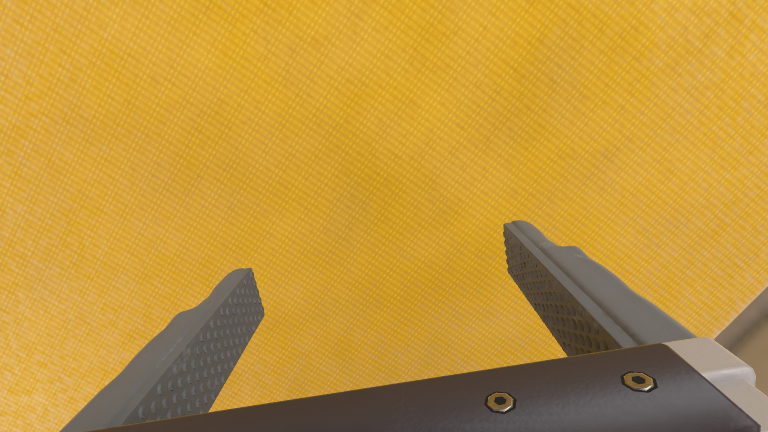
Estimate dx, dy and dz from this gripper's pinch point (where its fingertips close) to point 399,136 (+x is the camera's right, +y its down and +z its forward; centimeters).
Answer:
(1.1, -7.0, 5.6)

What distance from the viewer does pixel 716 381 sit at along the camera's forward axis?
0.074m

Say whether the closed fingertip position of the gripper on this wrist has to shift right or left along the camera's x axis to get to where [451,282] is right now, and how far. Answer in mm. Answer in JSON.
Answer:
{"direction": "right", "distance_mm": 45}

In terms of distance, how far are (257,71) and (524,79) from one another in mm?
149

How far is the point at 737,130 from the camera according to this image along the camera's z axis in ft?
0.781

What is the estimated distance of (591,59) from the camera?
228 millimetres

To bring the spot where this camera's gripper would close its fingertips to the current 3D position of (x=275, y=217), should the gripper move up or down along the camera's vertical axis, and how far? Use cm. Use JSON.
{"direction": "up", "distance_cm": 2.3}

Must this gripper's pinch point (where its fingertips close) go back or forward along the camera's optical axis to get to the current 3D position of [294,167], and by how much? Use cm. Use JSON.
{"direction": "forward", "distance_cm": 6.1}

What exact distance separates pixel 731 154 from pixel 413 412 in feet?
0.897

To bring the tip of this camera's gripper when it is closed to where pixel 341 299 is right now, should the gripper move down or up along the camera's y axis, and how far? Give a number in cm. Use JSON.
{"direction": "down", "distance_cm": 3.0}

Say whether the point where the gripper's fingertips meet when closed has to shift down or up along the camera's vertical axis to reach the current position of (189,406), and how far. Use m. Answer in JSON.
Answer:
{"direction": "down", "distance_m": 0.031}

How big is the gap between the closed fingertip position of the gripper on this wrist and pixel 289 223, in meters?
0.092

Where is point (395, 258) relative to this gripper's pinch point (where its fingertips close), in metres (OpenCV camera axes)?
(0.009, 0.002, 0.076)

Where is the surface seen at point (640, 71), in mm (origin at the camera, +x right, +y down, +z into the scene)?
(142, -80, 230)

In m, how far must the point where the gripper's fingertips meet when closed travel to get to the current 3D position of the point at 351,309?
0.095

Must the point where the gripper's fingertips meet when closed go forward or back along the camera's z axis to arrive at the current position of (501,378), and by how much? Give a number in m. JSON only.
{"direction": "back", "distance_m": 0.116}

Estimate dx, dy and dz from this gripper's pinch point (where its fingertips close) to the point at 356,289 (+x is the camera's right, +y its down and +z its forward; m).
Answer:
(-0.016, 0.023, 0.081)

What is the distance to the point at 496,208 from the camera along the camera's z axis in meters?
0.251

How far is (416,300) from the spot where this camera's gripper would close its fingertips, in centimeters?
9.1

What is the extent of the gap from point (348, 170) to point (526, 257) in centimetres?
12.8
